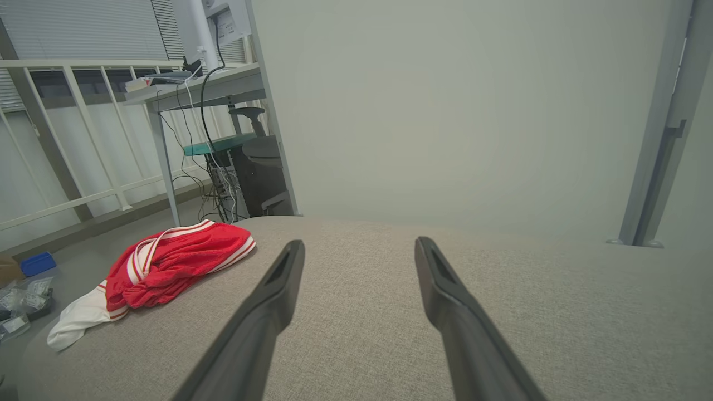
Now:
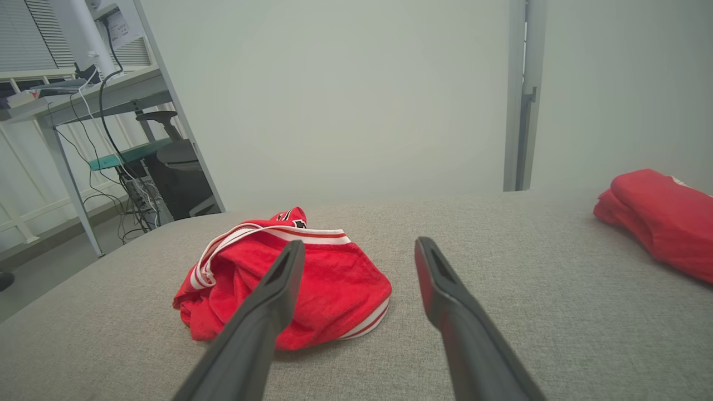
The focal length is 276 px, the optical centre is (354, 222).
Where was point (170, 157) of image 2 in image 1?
[254, 151]
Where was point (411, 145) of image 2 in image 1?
[511, 169]
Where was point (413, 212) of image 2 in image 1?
[526, 257]
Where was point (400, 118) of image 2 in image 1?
[503, 138]
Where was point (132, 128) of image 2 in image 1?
[223, 120]
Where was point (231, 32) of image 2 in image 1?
[333, 35]
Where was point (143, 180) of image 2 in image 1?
[227, 169]
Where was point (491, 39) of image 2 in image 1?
[636, 58]
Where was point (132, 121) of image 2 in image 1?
[224, 114]
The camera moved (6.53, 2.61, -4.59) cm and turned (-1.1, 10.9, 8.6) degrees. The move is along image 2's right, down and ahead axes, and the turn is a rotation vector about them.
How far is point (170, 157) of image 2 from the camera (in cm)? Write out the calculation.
In image 1: (254, 151)
Lens distortion: small
Without the rotation = (254, 151) rotated by (1.1, -10.9, -8.6) degrees = (177, 160)
Parallax in x = 177 - 170 = 7 px, too small to triangulate
Depth by eye ≈ 137.8 cm
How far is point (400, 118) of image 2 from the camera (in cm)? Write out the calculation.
In image 1: (503, 138)
Lens distortion: small
Without the rotation = (503, 138) rotated by (1.1, -10.9, -8.6) degrees = (429, 122)
Parallax in x = 429 - 400 = 29 px
Pixels from centre = 429 - 354 = 75 px
Depth = (focal length * move right - pixels from centre * move ahead) / parallax = (276 * 6.53 - 75 * (-4.59)) / 29 = (1802.28 - (-344.25)) / 29 = 2146.53 / 29 = 74.0 cm
